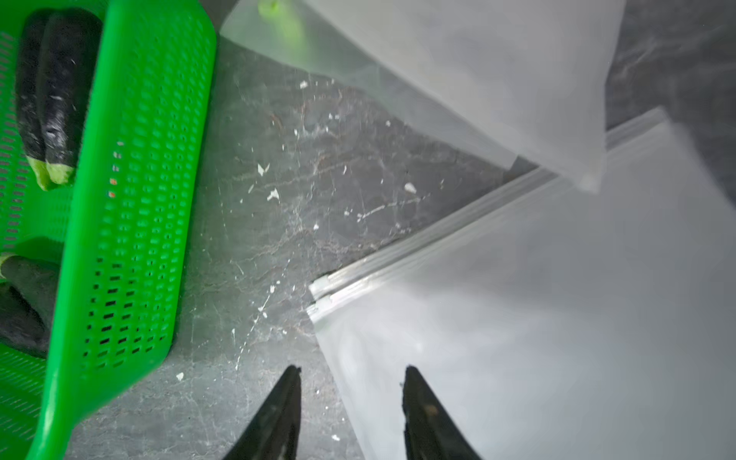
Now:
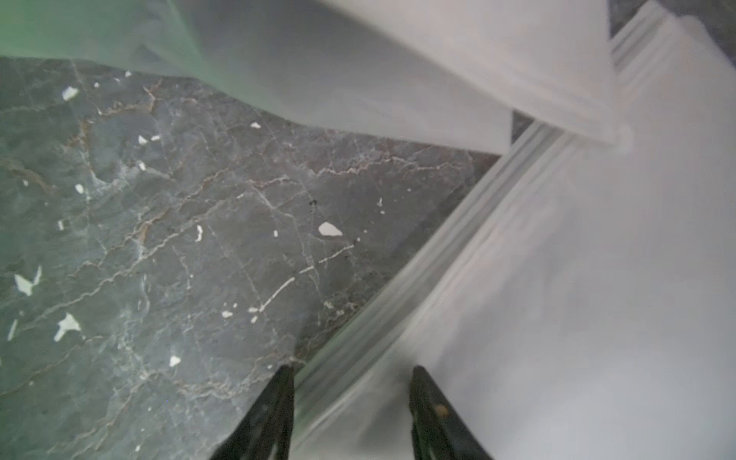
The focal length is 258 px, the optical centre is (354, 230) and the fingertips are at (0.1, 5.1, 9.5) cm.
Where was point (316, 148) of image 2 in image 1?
[416, 143]
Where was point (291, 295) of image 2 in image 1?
[380, 214]
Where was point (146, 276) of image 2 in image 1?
[314, 183]
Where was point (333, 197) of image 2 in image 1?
[417, 171]
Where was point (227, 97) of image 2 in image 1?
[379, 105]
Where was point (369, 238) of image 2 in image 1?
[430, 198]
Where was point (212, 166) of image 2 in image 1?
[360, 139]
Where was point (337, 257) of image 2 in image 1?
[410, 203]
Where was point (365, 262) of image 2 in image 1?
[423, 210]
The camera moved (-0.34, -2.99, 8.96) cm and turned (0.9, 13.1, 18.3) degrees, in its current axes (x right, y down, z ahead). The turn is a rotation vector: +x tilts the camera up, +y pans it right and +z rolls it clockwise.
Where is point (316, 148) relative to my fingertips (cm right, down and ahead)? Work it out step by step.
In image 1: (416, 143)
Lens distortion: small, but non-square pixels can throw off triangulation
Estimated depth ≈ 10.2 cm
Right of the camera ≈ -1.5 cm
Down from the camera ≈ -3.0 cm
Offset = (right, down, depth) − fingertips = (-1.5, -3.0, 10.2) − (0.1, 5.1, 9.5) = (-1.6, -8.1, 0.7) cm
Is that point where the fingertips would close? no
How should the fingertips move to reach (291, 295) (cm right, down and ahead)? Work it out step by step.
In image 1: (380, 214)
Lens distortion: small, but non-square pixels can throw off triangulation
Estimated depth ≈ 10.0 cm
Right of the camera = (x − centre x) × depth / focal length = (291 − 354) × 10.0 / 258 = -2.4 cm
Down from the camera = (y − centre y) × depth / focal length = (295 − 230) × 10.0 / 258 = 2.5 cm
Offset = (right, down, depth) − fingertips = (-2.4, 2.5, 10.0) − (0.1, 5.1, 9.5) = (-2.5, -2.6, 0.5) cm
Is that point where the fingertips would close? no
